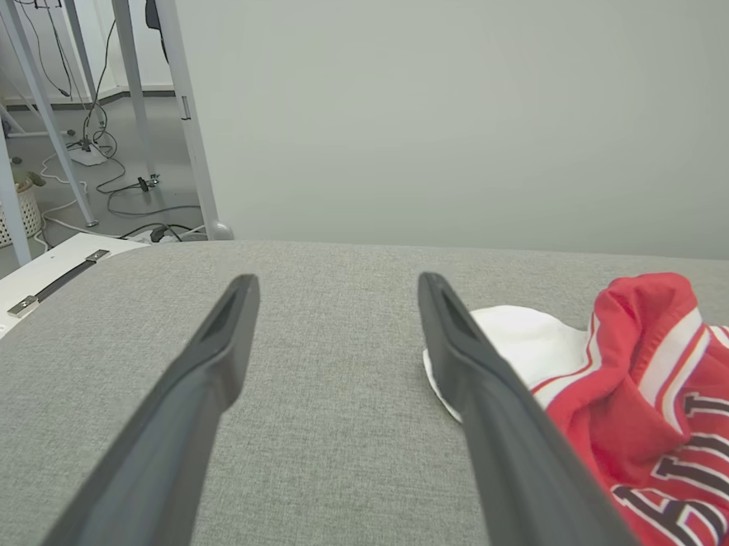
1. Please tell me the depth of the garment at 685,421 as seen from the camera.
20.3 centimetres
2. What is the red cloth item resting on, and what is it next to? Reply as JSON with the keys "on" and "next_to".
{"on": "grey fabric-like surface", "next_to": "white rounded item"}
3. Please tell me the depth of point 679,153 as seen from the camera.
53.4 centimetres
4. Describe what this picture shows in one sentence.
Two dark gripper fingers reach over a grey fabric-like surface where a red garment with white stripes and dark lettering lies beside a white rounded item, with a pale panel behind and cables on the floor in the background.
